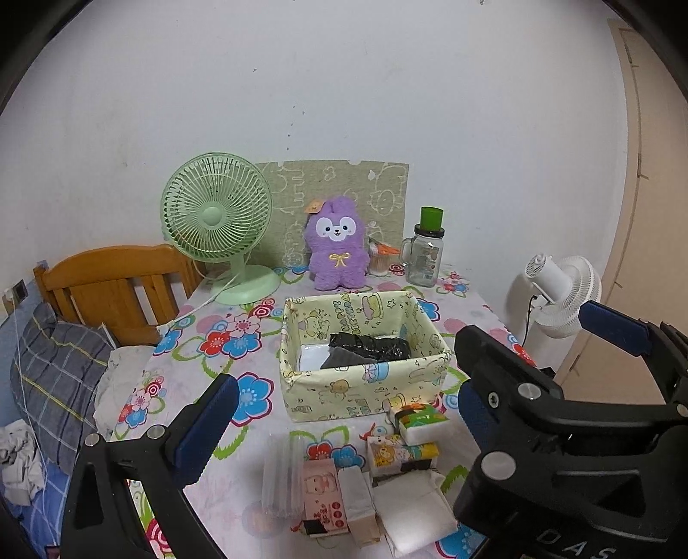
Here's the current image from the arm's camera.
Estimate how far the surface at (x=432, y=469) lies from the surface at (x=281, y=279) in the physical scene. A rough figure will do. Close to 54 cm.
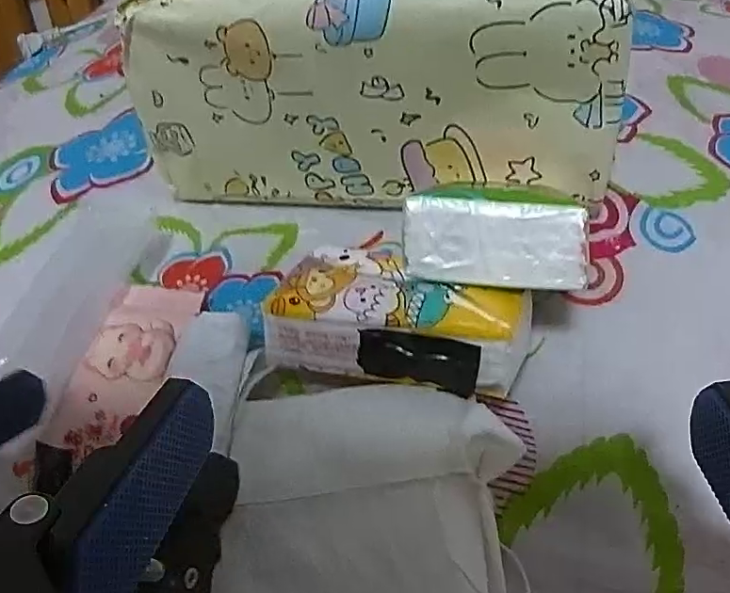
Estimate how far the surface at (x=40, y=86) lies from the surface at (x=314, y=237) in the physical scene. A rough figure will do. Close to 32 cm.
